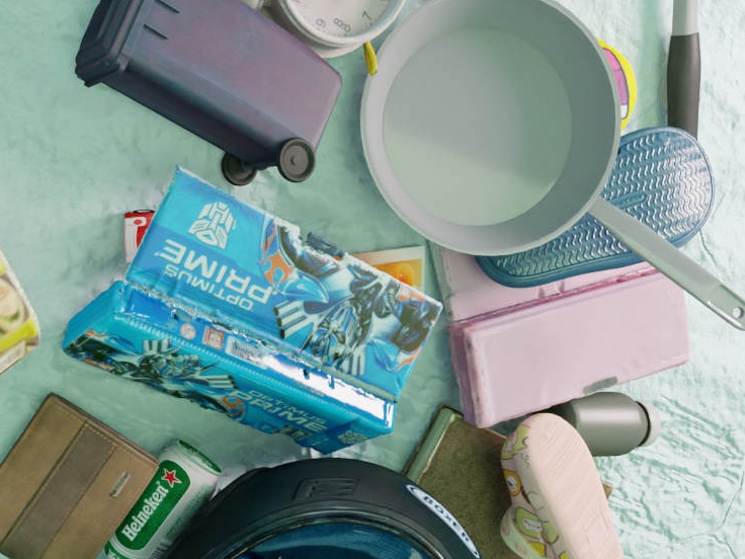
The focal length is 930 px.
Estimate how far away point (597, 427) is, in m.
0.819
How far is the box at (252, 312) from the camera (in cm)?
67.2
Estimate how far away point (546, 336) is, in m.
0.778
